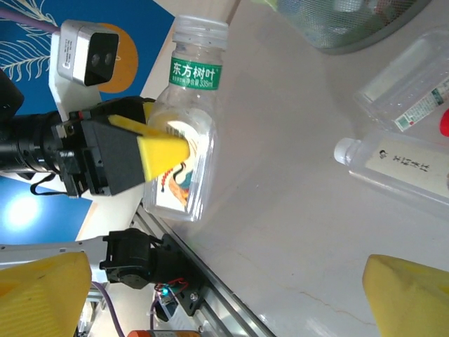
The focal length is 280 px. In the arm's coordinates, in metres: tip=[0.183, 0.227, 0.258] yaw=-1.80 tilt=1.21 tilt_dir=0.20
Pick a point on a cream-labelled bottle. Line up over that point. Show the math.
Cream-labelled bottle: pixel (407, 166)
Where the gripper would land: (439, 310)
Error right in the picture ≈ 0.029 m (measured in the arm's xy plane; from this camera angle, the point appears left of the landing spot)
Error up in the picture ≈ 0.106 m
Picture right, in the arm's axes = (cos(yaw), sin(yaw)) = (cos(-1.80), sin(-1.80)) = (-0.227, -0.974)
Picture up, in the arm's axes = (-sin(yaw), cos(yaw)) = (0.974, -0.227)
Move = error right × picture right + error up × picture up = 0.029 × (-0.227, -0.974) + 0.106 × (0.974, -0.227) = (0.097, -0.052) m
Target = tip + move = (0.183, 0.227) + (0.097, -0.052) = (0.280, 0.175) m
Length of the move = √(0.097² + (-0.052)²) = 0.110 m
Lined up before moving (within 0.02 m)? 0.110 ≥ 0.02, so no
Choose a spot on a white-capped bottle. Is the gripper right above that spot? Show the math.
White-capped bottle: pixel (184, 111)
Where the gripper would land: (439, 310)
Error right in the picture ≈ -0.060 m
Error up in the picture ≈ 0.121 m
Picture right, in the arm's axes = (cos(yaw), sin(yaw)) = (cos(-1.80), sin(-1.80)) = (-0.227, -0.974)
Picture up, in the arm's axes = (-sin(yaw), cos(yaw)) = (0.974, -0.227)
Move = error right × picture right + error up × picture up = -0.060 × (-0.227, -0.974) + 0.121 × (0.974, -0.227) = (0.131, 0.031) m
Target = tip + move = (0.183, 0.227) + (0.131, 0.031) = (0.314, 0.258) m
Length of the move = √(0.131² + 0.031²) = 0.135 m
Lined up (within 0.02 m)? 0.135 ≥ 0.02, so no
